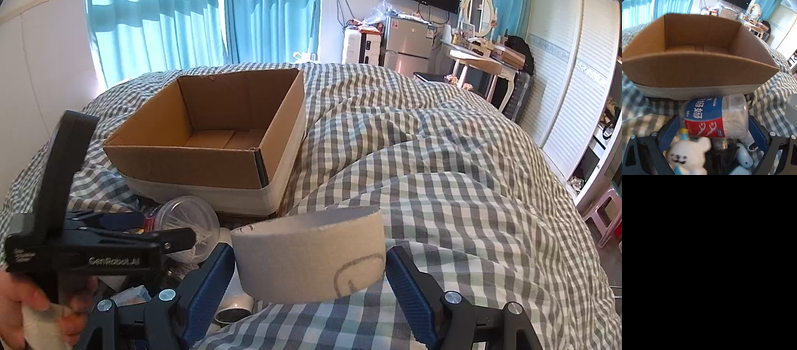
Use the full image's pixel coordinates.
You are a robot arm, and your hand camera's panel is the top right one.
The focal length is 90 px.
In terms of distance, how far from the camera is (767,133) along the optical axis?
0.061 metres

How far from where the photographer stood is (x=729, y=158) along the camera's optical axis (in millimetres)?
90

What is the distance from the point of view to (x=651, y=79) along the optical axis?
3.03 inches

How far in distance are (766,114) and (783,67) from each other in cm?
24.9

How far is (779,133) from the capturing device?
0.346 ft

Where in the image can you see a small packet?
(739, 173)

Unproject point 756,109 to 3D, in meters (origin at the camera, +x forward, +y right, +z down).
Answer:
(0.155, 0.098, 0.046)

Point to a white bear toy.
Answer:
(688,153)

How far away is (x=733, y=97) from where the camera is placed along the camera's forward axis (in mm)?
101

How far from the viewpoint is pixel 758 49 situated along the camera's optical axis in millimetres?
144

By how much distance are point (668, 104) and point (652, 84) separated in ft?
0.225

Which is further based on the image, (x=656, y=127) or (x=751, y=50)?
(x=751, y=50)

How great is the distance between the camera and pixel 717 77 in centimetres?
9.6

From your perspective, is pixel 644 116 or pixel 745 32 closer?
pixel 644 116

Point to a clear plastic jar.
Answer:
(716, 118)

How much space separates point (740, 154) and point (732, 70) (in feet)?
0.413

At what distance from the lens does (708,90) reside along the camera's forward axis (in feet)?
0.391

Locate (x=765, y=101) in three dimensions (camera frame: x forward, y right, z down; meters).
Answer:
(0.154, 0.121, 0.028)

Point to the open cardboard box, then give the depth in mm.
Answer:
(699, 74), 87 mm

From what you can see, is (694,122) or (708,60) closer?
(708,60)

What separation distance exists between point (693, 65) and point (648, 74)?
0.157ft
